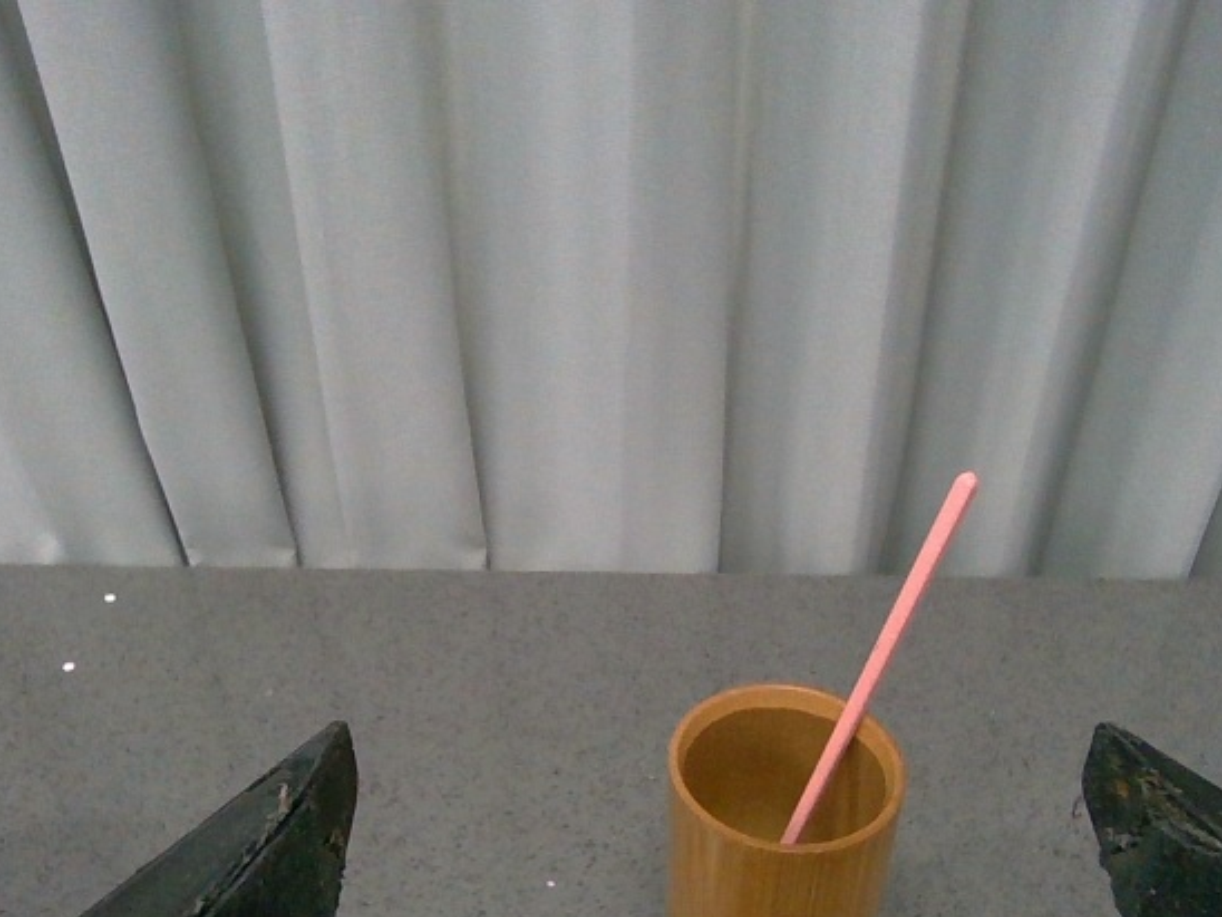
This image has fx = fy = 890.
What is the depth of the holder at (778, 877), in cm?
30.8
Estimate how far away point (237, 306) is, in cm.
58.8
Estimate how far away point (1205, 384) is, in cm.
59.4
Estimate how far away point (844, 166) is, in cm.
53.0
